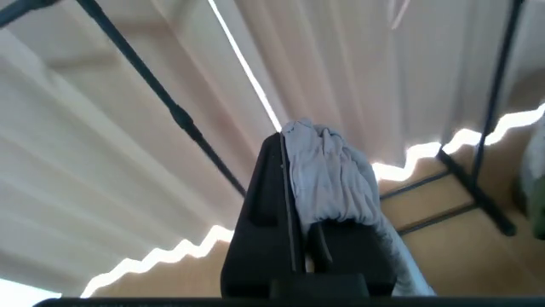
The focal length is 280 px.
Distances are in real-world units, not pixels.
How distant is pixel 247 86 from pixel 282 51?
0.459 ft

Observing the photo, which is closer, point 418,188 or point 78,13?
point 78,13

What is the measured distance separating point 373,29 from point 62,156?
1009 millimetres

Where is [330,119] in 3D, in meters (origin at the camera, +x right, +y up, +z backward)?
(0.215, 0.116, -0.990)

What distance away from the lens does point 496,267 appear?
36.32 inches

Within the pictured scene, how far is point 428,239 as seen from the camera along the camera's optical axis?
1051 mm

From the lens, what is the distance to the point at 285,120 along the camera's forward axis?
0.900 metres

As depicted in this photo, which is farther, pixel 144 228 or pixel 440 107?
pixel 144 228

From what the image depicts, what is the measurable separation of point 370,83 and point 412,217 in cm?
58.1

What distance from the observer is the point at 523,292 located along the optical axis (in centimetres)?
85.5

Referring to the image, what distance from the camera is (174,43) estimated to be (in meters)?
0.710

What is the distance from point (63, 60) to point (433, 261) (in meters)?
1.282

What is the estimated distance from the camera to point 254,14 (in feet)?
2.294

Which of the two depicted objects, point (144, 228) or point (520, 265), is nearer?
point (520, 265)

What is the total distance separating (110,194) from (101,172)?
0.121 metres

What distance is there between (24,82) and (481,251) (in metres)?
1.471

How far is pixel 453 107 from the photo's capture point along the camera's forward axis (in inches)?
41.41

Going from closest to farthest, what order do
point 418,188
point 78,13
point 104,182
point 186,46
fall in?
1. point 78,13
2. point 186,46
3. point 104,182
4. point 418,188

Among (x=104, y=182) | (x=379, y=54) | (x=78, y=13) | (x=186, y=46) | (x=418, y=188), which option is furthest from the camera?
(x=418, y=188)

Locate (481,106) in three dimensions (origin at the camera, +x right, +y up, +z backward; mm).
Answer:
(812, 178, -1066)

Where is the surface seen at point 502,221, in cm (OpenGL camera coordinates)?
(81.9, -24.2, -97.5)

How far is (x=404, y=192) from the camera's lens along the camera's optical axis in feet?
3.903

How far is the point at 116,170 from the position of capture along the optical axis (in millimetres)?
973
